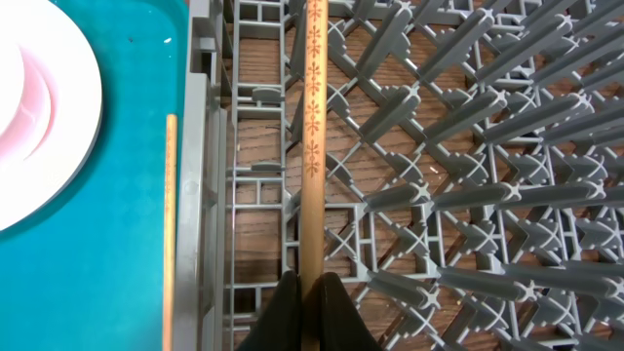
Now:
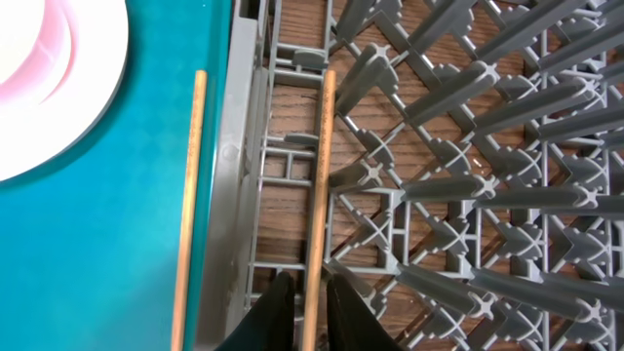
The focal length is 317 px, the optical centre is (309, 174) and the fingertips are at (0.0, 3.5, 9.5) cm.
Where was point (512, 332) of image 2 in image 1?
[481, 323]
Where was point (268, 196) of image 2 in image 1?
[243, 222]
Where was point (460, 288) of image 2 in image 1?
[414, 284]
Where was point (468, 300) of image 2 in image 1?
[418, 295]
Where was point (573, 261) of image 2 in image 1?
[529, 250]
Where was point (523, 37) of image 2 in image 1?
[452, 56]
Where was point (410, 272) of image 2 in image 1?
[378, 277]
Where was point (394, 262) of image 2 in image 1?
[364, 270]
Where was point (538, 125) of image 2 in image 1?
[482, 130]
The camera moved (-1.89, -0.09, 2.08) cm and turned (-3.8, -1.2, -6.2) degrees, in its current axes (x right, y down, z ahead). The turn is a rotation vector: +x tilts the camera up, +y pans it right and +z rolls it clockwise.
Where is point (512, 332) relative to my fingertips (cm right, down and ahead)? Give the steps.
In image 1: (481, 323)
Lens distortion: small
Without the rotation = (481, 323) rotated by (3.8, 1.2, 6.2) degrees = (469, 317)
Parallax in x = 469 − 512 = -43 px
Pixels from centre = 469 − 309 = 160 px
Depth = (focal length × move right − pixels from centre × move ahead) ÷ parallax = (317 × (-1.89) − 160 × 2.08) ÷ (-43) = (-599.13 − 332.8) ÷ (-43) = -931.93 ÷ (-43) = 21.7 cm
Right of the camera ≈ 14.1 cm
Down from the camera ≈ 11.0 cm
From the fingertips = (right, down, depth) − fingertips = (14.1, 11.0, 21.7) − (0.0, 3.5, 9.5) = (14.1, 7.5, 12.2) cm
Between the fingers? no
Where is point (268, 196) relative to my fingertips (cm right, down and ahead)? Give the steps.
In image 1: (243, 222)
Lens distortion: small
Without the rotation = (243, 222) rotated by (3.8, 1.2, 6.2) degrees = (247, 194)
Parallax in x = 247 − 268 = -21 px
Pixels from centre = 247 − 309 = -62 px
Depth = (focal length × move right − pixels from centre × move ahead) ÷ parallax = (317 × (-1.89) − (-62) × 2.08) ÷ (-21) = (-599.13 − (-128.96)) ÷ (-21) = -470.17 ÷ (-21) = 22.4 cm
Right of the camera = (x − centre x) × depth ÷ focal length = (268 − 309) × 22.4 ÷ 317 = -2.9 cm
Down from the camera = (y − centre y) × depth ÷ focal length = (196 − 174) × 22.4 ÷ 317 = 1.6 cm
From the fingertips = (right, down, depth) − fingertips = (-2.9, 1.6, 22.4) − (0.0, 3.5, 9.5) = (-2.9, -1.9, 12.9) cm
Between the fingers? no
